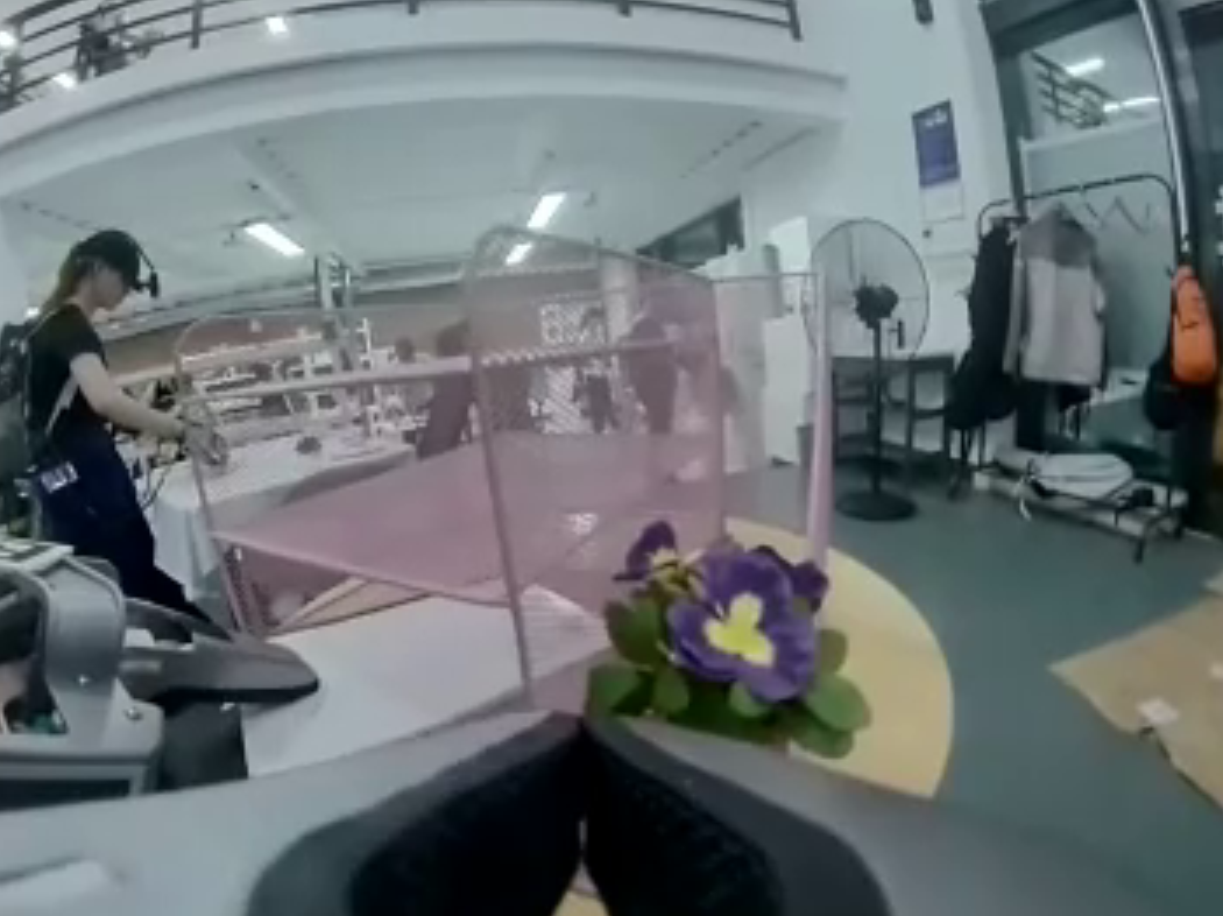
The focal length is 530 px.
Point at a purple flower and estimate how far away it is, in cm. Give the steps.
Location: (749, 634)
Edges: (690, 601), (815, 645)
Size in the image = √((815 - 690)² + (645 - 601)²) = 133 px
Actual size ≈ 5.2 cm
Depth = focal length × actual size / size in the image = 530 × 5.2 / 133 = 20.7 cm
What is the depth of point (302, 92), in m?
2.249
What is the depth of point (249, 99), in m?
2.188
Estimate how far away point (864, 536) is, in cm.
228.0
